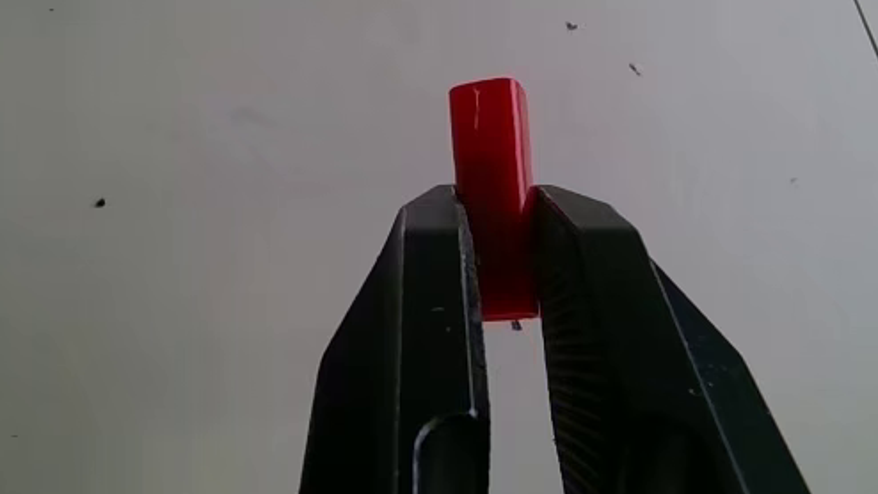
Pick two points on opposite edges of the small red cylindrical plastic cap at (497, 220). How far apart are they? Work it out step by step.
Physical span ≈ 3.3 cm
Edge pixels: (486, 81), (505, 318)
Span in pixels = √((505 - 486)² + (318 - 81)²) = 238 px
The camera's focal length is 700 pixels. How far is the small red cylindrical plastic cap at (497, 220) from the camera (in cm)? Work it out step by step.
Distance = focal length × physical span / span in pixels = 700 × 3.3 / 238 = 9.7 cm
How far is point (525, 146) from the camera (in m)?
0.098
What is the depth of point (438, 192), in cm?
9.5
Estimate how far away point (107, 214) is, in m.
0.164
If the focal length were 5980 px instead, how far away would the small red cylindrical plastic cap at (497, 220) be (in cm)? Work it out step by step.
Distance = focal length × physical span / span in pixels = 5980 × 3.3 / 238 = 82.9 cm
